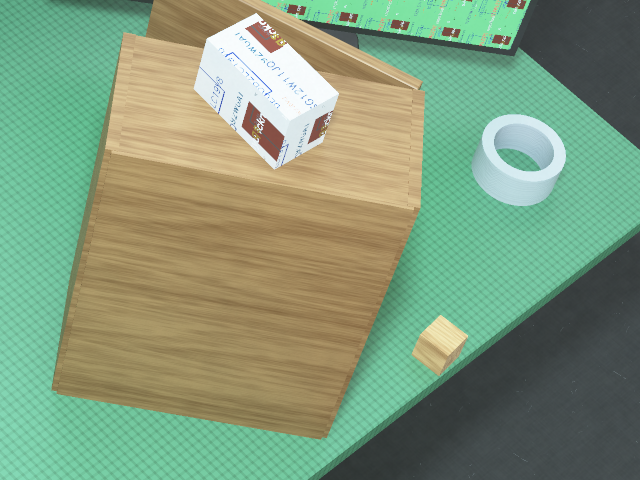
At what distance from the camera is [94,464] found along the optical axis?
2344 mm

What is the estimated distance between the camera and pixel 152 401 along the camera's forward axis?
238.8 centimetres

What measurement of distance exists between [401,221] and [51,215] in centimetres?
55.9

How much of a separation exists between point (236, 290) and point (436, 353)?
13.81 inches

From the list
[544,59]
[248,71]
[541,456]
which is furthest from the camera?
[544,59]

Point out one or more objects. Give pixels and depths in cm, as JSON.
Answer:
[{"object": "box", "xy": [265, 90], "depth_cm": 206.6}]

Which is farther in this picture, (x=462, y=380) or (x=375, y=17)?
(x=462, y=380)

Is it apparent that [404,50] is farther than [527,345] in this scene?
No

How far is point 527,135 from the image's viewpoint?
8.962 ft

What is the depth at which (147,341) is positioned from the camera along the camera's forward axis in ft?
7.56

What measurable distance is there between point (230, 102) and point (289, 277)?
0.660ft

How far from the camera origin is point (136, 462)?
2.36 metres

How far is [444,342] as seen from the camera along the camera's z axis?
249.4 centimetres

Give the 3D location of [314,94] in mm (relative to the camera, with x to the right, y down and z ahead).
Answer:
(-5, -136, 2076)

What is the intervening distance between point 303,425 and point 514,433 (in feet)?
2.92

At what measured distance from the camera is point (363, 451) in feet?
10.38

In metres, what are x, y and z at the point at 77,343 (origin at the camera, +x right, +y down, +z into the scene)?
(-0.253, 0.108, 2.313)

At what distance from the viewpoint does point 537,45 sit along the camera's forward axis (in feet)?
12.29
